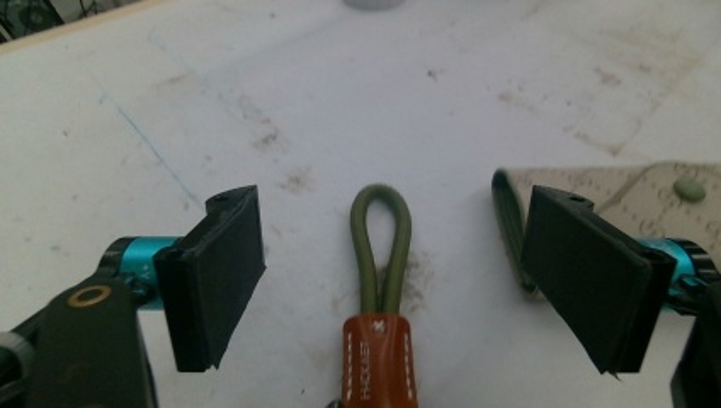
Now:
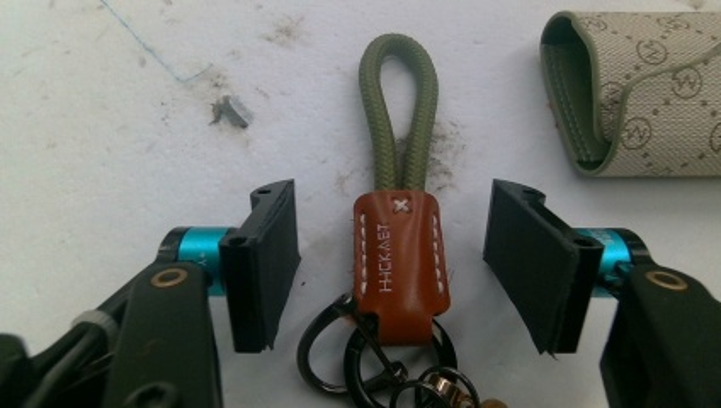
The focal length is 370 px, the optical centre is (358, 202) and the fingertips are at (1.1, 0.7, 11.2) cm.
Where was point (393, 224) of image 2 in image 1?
[373, 342]
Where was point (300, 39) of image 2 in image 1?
[306, 186]
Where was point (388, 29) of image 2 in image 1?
[375, 177]
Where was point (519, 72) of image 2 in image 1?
[477, 209]
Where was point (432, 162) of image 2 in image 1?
[407, 287]
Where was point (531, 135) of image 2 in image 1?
[487, 262]
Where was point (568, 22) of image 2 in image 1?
[505, 178]
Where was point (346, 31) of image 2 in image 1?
[342, 179]
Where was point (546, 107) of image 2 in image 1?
[499, 238]
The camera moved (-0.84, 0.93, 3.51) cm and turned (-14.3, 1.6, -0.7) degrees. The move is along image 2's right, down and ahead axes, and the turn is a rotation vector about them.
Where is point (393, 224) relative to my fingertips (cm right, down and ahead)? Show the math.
Same point in image 1: (373, 342)
Lens distortion: small
With the camera's turn undone = (373, 342) rotated by (14.3, -1.6, 0.7) degrees = (361, 244)
Shift in x = 361 − 393 = -32 px
Pixels from centre = 361 − 358 = 3 px
Depth = (focal length × move right − pixels from centre × move ahead) / shift = (370 × (-0.84) − 3 × 3.51) / (-32) = (-310.8 − 10.53) / (-32) = -321.33 / (-32) = 10.0 cm
Right of the camera = (x − centre x) × depth / focal length = (393 − 358) × 10.0 / 370 = 0.9 cm
Down from the camera = (y − centre y) × depth / focal length = (224 − 202) × 10.0 / 370 = 0.6 cm
From the fingertips = (right, down, depth) − fingertips = (0.9, 0.6, 10.0) − (1.1, 0.7, 11.2) = (-0.2, -0.1, -1.2) cm
Would the fingertips close on that exact spot? yes
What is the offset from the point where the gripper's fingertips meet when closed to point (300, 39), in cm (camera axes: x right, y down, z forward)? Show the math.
Same point in image 1: (306, 186)
Lens distortion: small
With the camera's turn undone = (306, 186) rotated by (14.3, -1.6, 0.7) degrees = (294, 89)
Shift in y = 89 − 39 = 50 px
Pixels from centre = 89 − 202 = -113 px
Depth = (focal length × move down − pixels from centre × move ahead) / shift = (370 × 0.93 − (-113) × 3.51) / 50 = (344.1 − (-396.63)) / 50 = 740.73 / 50 = 14.8 cm
Right of the camera = (x − centre x) × depth / focal length = (300 − 358) × 14.8 / 370 = -2.3 cm
Down from the camera = (y − centre y) × depth / focal length = (39 − 202) × 14.8 / 370 = -6.5 cm
From the fingertips = (right, down, depth) − fingertips = (-2.3, -6.5, 14.8) − (1.1, 0.7, 11.2) = (-3.4, -7.2, 3.6) cm
Would the fingertips close on that exact spot? no
